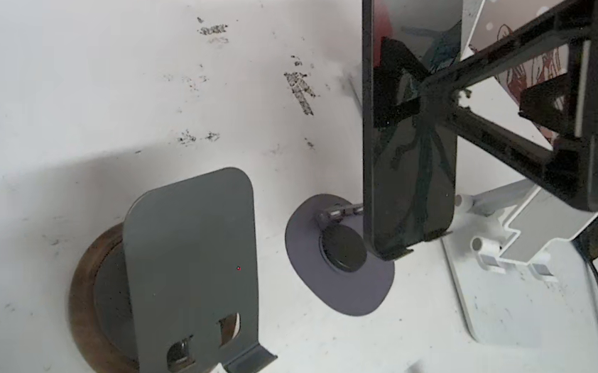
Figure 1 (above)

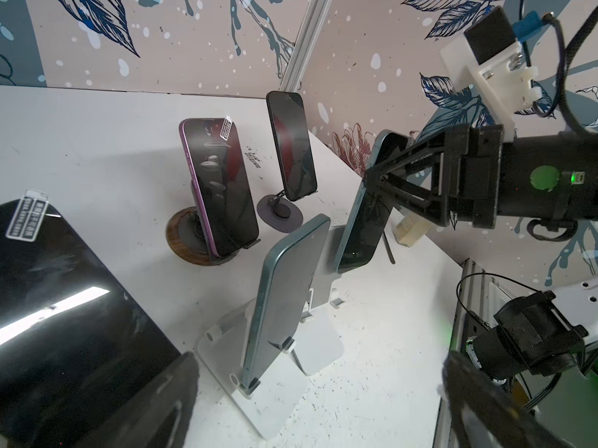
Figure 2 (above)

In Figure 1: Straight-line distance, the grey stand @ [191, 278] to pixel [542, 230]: 0.262m.
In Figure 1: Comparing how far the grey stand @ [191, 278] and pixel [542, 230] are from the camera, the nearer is the grey stand @ [191, 278].
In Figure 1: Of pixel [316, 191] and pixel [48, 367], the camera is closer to pixel [48, 367].
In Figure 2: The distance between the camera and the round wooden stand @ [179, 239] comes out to 0.325m.
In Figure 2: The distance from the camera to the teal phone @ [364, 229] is 0.267m.
